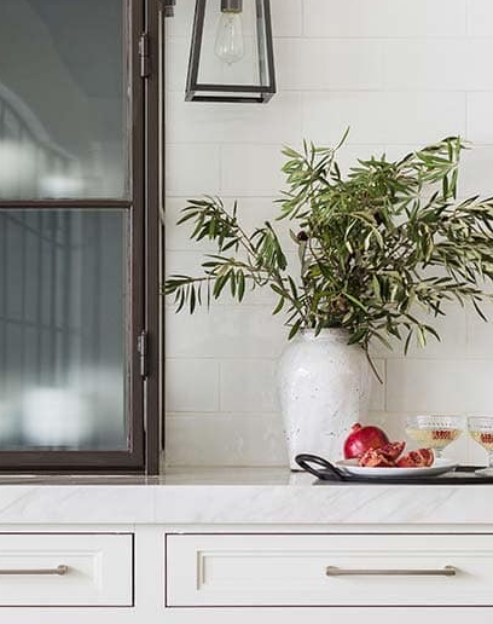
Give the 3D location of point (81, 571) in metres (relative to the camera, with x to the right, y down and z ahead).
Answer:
(-0.29, 0.46, 2.28)

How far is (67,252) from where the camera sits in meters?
2.52

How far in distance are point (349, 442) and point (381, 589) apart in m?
0.31

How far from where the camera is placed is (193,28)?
9.09ft

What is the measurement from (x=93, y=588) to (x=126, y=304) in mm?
554

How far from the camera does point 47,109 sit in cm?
253

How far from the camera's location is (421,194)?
9.38ft

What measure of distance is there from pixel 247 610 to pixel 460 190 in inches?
43.4

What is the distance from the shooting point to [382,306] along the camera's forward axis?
2650mm

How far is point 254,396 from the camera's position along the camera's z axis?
113 inches

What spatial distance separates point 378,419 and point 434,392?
138 millimetres

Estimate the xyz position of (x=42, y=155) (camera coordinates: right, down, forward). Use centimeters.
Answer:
(-40, -31, 252)

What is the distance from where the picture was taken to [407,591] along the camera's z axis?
228 cm

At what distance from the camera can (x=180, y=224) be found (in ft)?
9.33

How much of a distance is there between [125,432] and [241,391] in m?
0.42

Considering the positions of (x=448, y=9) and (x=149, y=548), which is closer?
(x=149, y=548)

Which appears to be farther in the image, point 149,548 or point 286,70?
point 286,70

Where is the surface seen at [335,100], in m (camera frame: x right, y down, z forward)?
(0.20, -0.47, 2.88)

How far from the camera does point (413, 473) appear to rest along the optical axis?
7.74 feet

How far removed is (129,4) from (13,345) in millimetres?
704
